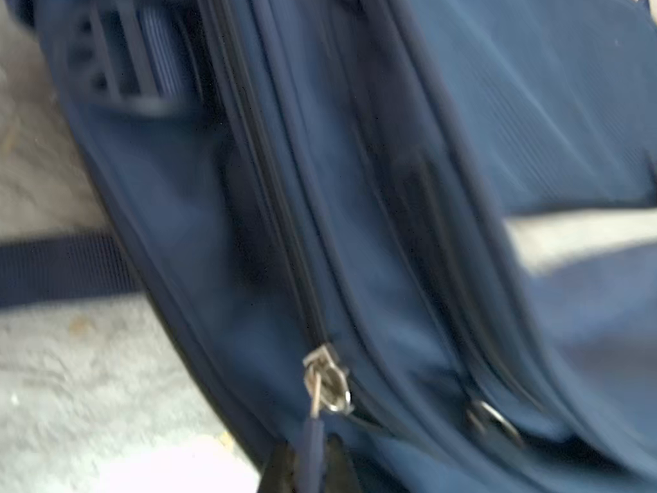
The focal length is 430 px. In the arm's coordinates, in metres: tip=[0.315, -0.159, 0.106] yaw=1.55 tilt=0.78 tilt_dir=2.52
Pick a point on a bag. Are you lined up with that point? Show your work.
Bag: pixel (377, 108)
Going straight down, the gripper lands at: (185, 377)
Error right in the picture: about 0.013 m
Error up in the picture: about 0.072 m
Picture right, in the arm's axes = (cos(yaw), sin(yaw)) = (cos(1.55), sin(1.55)) = (0.021, 1.000)
Picture up, in the arm's axes = (-sin(yaw), cos(yaw)) = (-1.000, 0.021)
Move = error right * picture right + error up * picture up = 0.013 * (0.021, 1.000) + 0.072 * (-1.000, 0.021) = (-0.072, 0.015) m
Target = tip + move = (0.315, -0.159) + (-0.072, 0.015) = (0.243, -0.144) m
Length of the move = sqrt((-0.072)^2 + 0.015^2) = 0.074 m
Lined up (within 0.02 m)? 0.074 >= 0.02, so no
